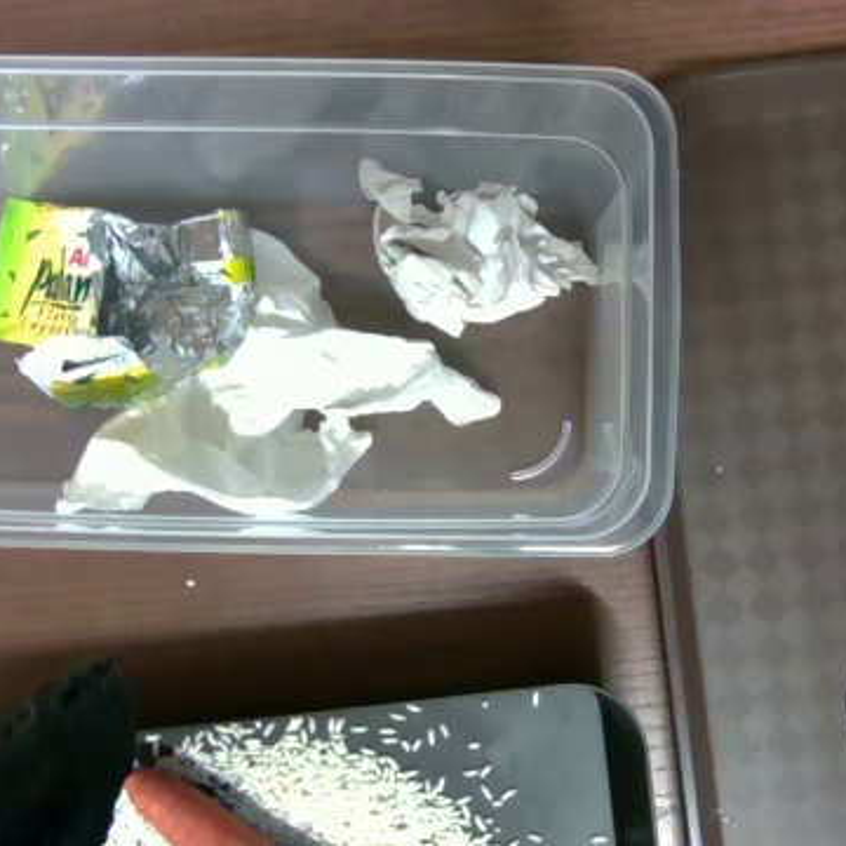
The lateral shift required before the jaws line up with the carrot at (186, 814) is 11.1 centimetres left.
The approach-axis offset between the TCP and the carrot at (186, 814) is 11.7 centimetres.
